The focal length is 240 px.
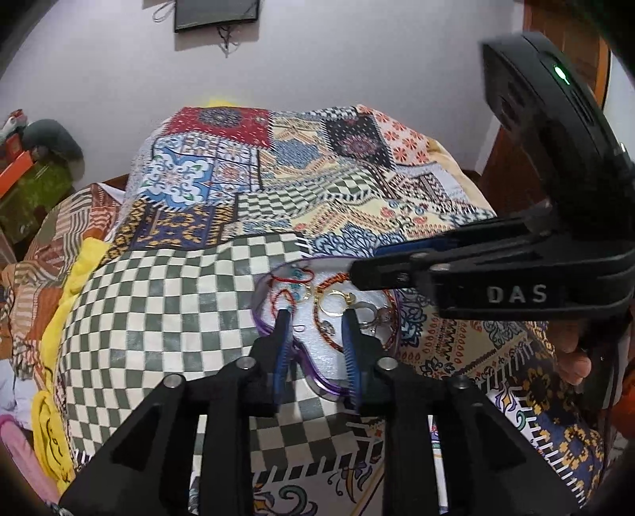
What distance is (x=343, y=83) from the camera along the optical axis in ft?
3.609

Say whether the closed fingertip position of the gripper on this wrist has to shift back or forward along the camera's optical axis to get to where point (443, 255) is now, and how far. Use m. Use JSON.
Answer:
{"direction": "back", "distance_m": 0.038}

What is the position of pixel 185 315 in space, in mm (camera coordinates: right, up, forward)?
(-99, -45, 159)

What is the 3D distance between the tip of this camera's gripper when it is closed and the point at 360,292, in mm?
49

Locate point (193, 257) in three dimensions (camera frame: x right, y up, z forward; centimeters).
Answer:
(-11.0, -0.1, 19.7)

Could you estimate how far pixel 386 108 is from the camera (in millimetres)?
1269

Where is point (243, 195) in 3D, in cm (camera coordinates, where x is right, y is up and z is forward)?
(-11.1, 9.1, 34.9)

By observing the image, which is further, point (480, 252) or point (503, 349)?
point (503, 349)

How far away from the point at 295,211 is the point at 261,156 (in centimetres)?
23.5

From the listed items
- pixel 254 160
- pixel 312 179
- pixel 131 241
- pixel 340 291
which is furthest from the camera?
pixel 254 160

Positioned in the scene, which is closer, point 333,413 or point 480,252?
point 480,252

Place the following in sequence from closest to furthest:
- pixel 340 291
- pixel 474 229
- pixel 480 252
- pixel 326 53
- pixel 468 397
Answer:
pixel 468 397 < pixel 480 252 < pixel 474 229 < pixel 340 291 < pixel 326 53

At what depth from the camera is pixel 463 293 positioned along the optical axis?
6.7 cm

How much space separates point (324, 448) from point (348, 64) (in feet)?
4.826

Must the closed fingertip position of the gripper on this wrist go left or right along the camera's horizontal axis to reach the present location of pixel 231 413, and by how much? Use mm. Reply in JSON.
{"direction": "left", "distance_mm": 24}

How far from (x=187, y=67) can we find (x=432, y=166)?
118.1 centimetres

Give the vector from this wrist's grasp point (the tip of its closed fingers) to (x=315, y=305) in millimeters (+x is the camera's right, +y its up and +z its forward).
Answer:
(-1, 2, 32)

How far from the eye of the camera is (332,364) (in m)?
0.134

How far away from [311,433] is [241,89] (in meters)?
1.341

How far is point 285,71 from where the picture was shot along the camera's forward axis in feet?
3.203

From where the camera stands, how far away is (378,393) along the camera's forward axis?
66 millimetres

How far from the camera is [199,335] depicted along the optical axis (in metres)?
0.155

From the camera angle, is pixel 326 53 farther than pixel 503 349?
Yes

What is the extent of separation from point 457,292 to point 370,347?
4.1cm

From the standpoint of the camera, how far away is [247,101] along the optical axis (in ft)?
3.424

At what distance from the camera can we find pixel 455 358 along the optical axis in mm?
133

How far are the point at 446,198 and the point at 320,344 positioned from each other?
1.536 feet
